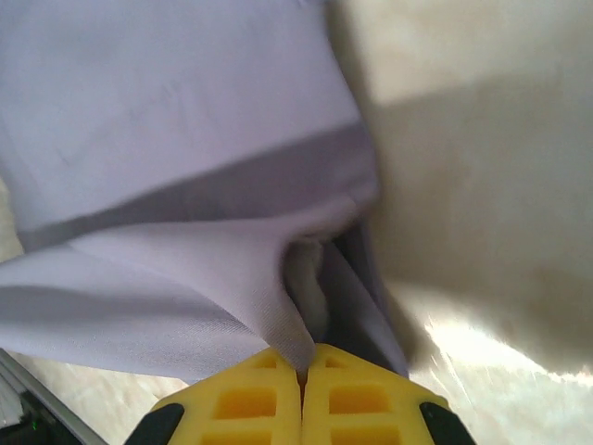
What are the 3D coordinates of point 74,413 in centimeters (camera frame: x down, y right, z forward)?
(19.6, -23.3, 37.8)

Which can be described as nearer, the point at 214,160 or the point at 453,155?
the point at 453,155

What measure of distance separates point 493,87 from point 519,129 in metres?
0.012

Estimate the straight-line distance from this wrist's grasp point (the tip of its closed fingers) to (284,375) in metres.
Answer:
0.020

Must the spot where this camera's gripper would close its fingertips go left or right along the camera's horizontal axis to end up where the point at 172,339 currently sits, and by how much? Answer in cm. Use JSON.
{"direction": "left", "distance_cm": 5.3}

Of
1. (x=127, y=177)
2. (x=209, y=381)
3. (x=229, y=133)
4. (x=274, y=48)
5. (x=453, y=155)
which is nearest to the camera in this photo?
(x=209, y=381)

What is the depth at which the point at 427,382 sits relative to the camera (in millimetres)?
118

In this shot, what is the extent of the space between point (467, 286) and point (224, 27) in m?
0.124

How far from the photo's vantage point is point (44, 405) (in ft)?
1.437

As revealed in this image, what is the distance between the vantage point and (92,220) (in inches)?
9.45

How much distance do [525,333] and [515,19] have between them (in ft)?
0.260

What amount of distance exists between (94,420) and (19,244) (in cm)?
18.5

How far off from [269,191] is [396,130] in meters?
0.054

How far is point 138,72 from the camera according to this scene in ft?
0.573

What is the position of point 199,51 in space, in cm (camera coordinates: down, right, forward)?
(-7.1, -3.9, 14.7)

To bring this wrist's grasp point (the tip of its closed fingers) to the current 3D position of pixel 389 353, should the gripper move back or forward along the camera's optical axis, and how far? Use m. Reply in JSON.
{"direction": "forward", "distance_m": 0.024}

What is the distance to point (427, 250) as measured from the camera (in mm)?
110

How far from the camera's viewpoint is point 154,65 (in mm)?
166

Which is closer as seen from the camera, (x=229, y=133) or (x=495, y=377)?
(x=495, y=377)

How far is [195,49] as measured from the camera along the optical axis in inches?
5.82

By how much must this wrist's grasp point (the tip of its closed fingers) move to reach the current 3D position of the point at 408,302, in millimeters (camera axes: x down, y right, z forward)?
(-11, 35, 24)

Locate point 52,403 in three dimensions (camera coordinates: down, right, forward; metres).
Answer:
(0.204, -0.281, 0.414)

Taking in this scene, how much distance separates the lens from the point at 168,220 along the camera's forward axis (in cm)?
18.7

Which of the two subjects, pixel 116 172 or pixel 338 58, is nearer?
pixel 338 58

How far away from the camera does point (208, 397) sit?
66mm

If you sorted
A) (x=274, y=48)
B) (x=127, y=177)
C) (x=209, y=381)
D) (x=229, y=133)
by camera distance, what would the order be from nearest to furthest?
1. (x=209, y=381)
2. (x=274, y=48)
3. (x=229, y=133)
4. (x=127, y=177)
